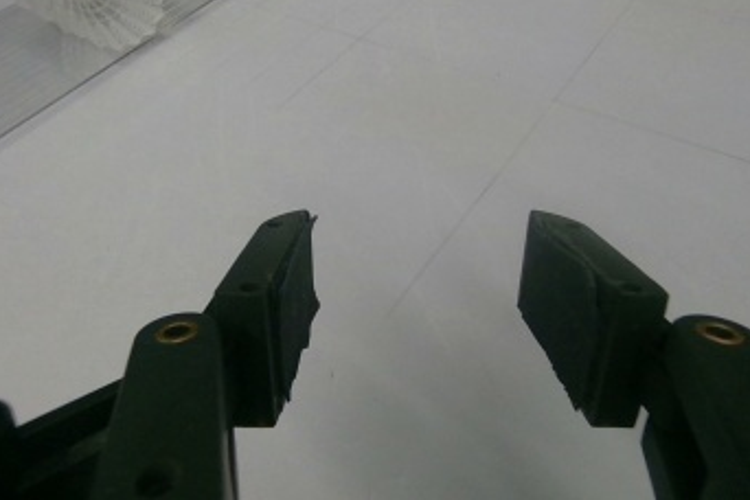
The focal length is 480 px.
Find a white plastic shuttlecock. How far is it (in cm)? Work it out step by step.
Position in the image: (106, 7)
Edges: (33, 12), (165, 12)
Apparent span = 165 − 33 = 132 px
Real span ≈ 8.7 cm
Depth = focal length × real span / apparent span = 480 × 8.7 / 132 = 31.6 cm
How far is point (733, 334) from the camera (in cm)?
6.7
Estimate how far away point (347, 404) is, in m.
0.15
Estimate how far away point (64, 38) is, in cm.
32.2
